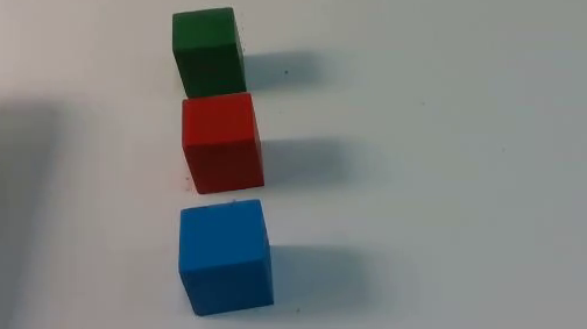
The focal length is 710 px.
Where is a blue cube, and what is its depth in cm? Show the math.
Location: (226, 256)
Endpoints: (216, 205), (232, 311)
Apparent span = √((232 - 216)² + (311 - 205)²) = 107 px
Physical span ≈ 6.7 cm
Distance = focal length × physical span / apparent span = 710 × 6.7 / 107 = 44.5 cm
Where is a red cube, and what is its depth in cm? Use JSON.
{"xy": [224, 157], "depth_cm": 48.6}
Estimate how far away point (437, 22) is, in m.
0.63
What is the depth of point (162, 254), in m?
0.48
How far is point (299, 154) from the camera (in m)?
0.54
